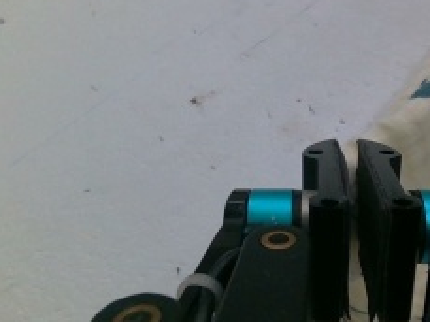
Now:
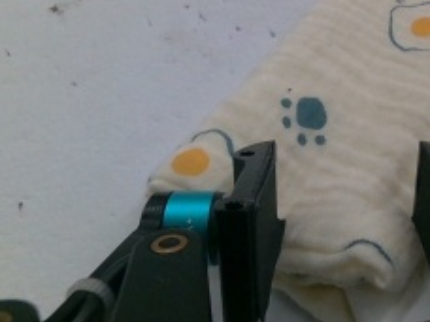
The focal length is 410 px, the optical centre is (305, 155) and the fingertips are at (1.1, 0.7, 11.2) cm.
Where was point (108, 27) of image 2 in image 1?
[236, 118]
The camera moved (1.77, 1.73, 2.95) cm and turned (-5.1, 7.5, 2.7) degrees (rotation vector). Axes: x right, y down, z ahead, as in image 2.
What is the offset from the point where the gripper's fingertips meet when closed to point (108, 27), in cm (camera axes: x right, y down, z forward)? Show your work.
Same point in image 1: (236, 118)
Lens distortion: small
Without the rotation = (236, 118) rotated by (5.1, -7.5, -2.7) degrees = (175, 84)
Parallax in x = 175 - 108 = 67 px
Pixels from centre = 175 - 305 = -130 px
Depth = (focal length * move right - pixels from centre * move ahead) / parallax = (410 * 1.77 - (-130) * 2.95) / 67 = (725.7 - (-383.5)) / 67 = 1109.2 / 67 = 16.6 cm
Right of the camera = (x - centre x) * depth / focal length = (108 - 305) * 16.6 / 410 = -8.0 cm
Down from the camera = (y - centre y) * depth / focal length = (27 - 155) * 16.6 / 410 = -5.2 cm
From the fingertips = (right, down, depth) - fingertips = (-8.0, -5.2, 16.6) - (1.1, 0.7, 11.2) = (-9.1, -5.9, 5.4) cm
Between the fingers? no
